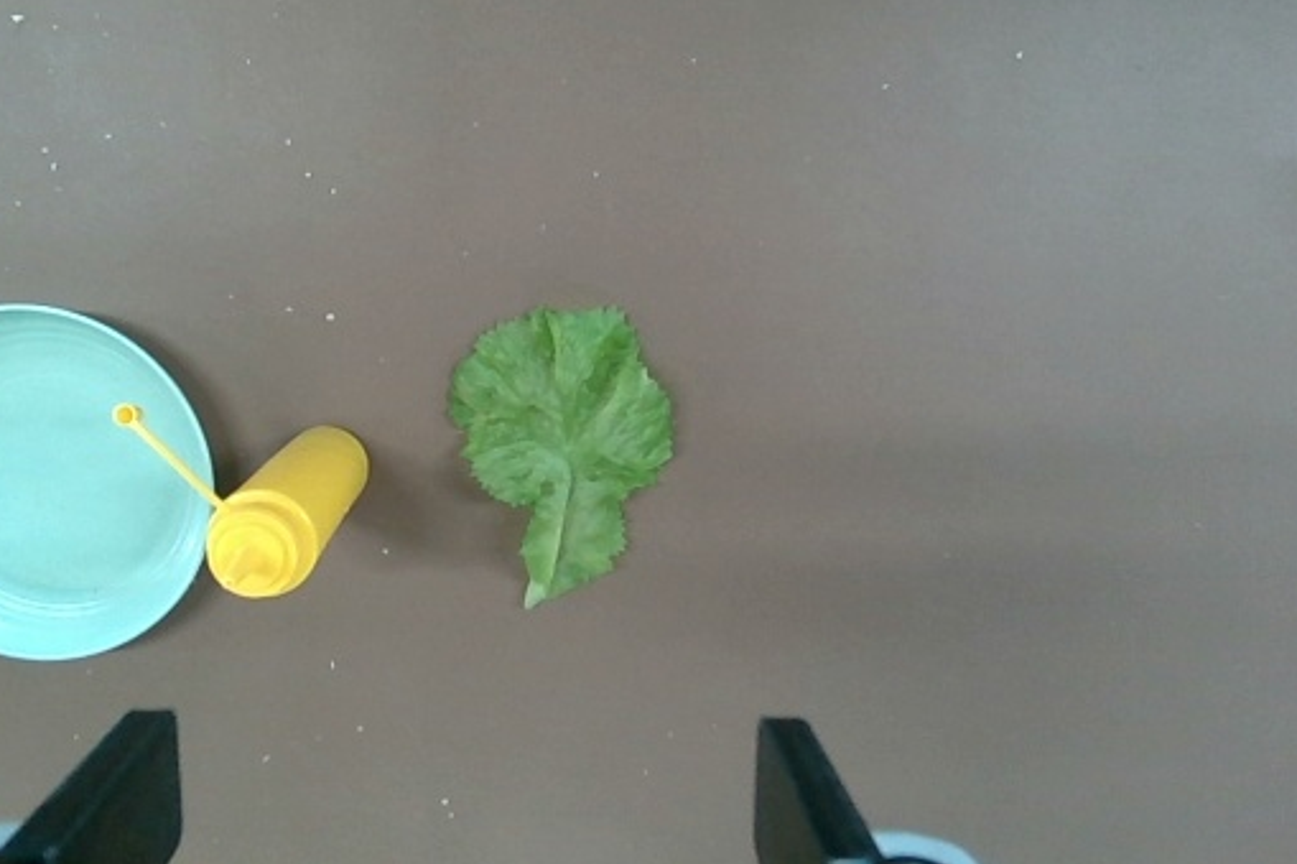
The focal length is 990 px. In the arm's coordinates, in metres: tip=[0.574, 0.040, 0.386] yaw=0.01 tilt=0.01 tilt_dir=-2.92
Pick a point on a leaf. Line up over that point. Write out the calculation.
Leaf: at (561, 409)
Going straight down, the gripper lands at: (523, 409)
Gap right in the image ≈ 0.021 m
Gap up in the image ≈ 0.000 m
Image right, in the arm's axes = (cos(yaw), sin(yaw)) = (cos(0.01), sin(0.01)) = (1.000, 0.010)
Image up, in the arm's axes = (-sin(yaw), cos(yaw)) = (-0.010, 1.000)
Move = gap right × image right + gap up × image up = 0.021 × (1.000, 0.010) + 0.000 × (-0.010, 1.000) = (0.021, 0.000) m
Target = tip + move = (0.574, 0.040) + (0.021, 0.000) = (0.595, 0.040) m
Length of the move = √(0.021² + 0.000²) = 0.021 m
Lined up to begin with (within 0.02 m)? 0.021 ≥ 0.02, so no
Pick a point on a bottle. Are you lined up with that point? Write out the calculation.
Bottle: at (271, 528)
Going straight down, the gripper lands at: (523, 409)
Gap right in the image ≈ -0.101 m
Gap up in the image ≈ -0.028 m
Image right, in the arm's axes = (cos(yaw), sin(yaw)) = (cos(0.01), sin(0.01)) = (1.000, 0.010)
Image up, in the arm's axes = (-sin(yaw), cos(yaw)) = (-0.010, 1.000)
Move = gap right × image right + gap up × image up = -0.101 × (1.000, 0.010) + (-0.028) × (-0.010, 1.000) = (-0.101, -0.029) m
Target = tip + move = (0.574, 0.040) + (-0.101, -0.029) = (0.473, 0.011) m
Length of the move = √((-0.101)² + (-0.029)²) = 0.105 m
Lined up (within 0.02 m)? 0.105 ≥ 0.02, so no
